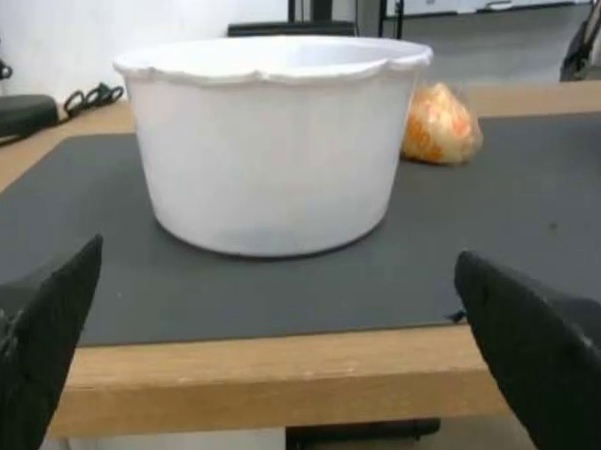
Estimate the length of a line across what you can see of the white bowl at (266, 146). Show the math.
Actual size: about 18.0 cm
Edge pixels: (139, 146), (399, 146)
Apparent size = 399 - 139 = 260 px
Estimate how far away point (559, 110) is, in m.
0.615
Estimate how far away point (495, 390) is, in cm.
21.3
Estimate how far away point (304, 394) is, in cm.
21.4
